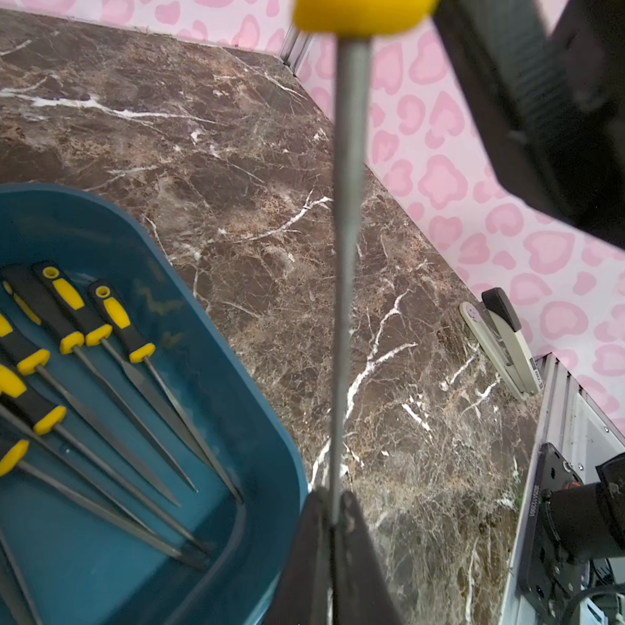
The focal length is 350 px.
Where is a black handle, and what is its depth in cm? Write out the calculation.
Position in the image: (46, 270)
Edges: (42, 261), (102, 339)
Apparent span = sqrt((102 - 42)^2 + (339 - 261)^2) = 98 px
True span ≈ 6.2 cm
Depth = focal length * true span / apparent span = 350 * 6.2 / 98 = 22.1 cm
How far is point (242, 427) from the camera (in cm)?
22.9
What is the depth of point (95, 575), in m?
0.183
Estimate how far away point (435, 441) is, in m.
0.370
